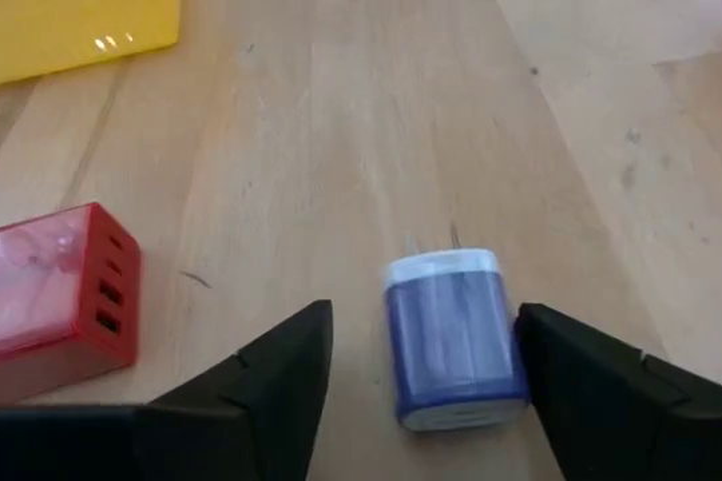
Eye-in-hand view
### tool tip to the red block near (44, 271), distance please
around 3.4 inches

